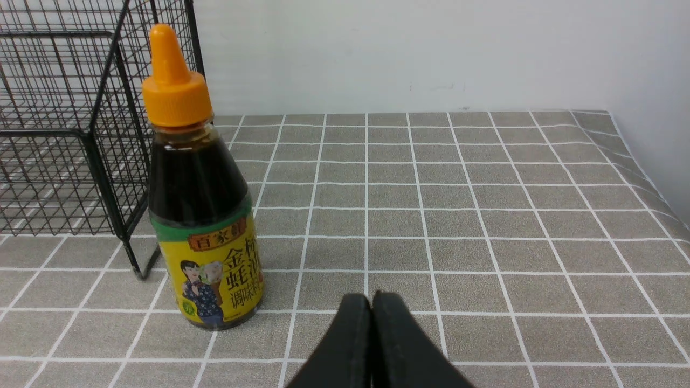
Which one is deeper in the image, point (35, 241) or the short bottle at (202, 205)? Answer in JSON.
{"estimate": "point (35, 241)"}

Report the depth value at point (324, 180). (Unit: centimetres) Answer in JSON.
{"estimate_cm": 47}

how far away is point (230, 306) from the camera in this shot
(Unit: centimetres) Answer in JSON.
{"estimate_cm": 31}

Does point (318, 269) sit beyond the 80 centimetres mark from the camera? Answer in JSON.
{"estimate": false}

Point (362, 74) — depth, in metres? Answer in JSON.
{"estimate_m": 0.55}

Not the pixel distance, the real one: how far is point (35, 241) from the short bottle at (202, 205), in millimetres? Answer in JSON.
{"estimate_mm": 231}

